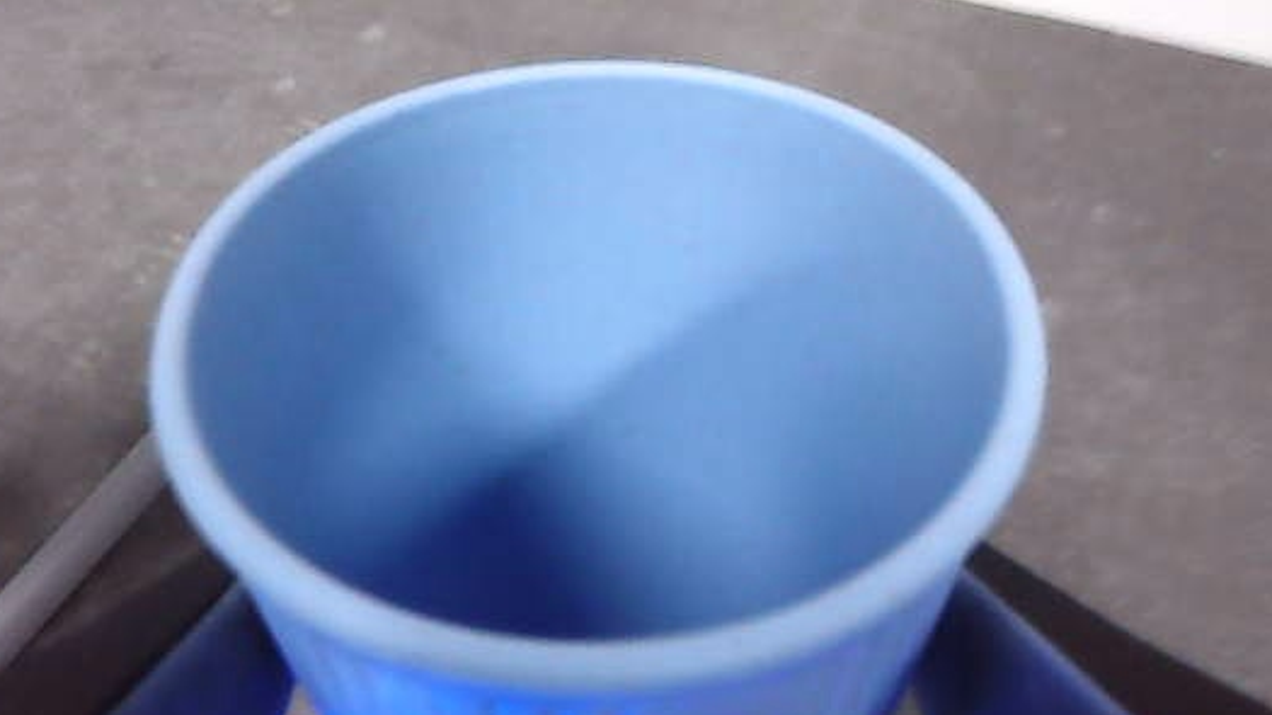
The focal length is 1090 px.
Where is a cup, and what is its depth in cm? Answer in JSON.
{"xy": [599, 444], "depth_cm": 14.6}
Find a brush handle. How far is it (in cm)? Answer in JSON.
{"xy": [42, 578], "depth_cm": 38.3}
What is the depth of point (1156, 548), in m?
0.423
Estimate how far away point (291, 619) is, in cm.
7.2
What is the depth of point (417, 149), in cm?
11.5
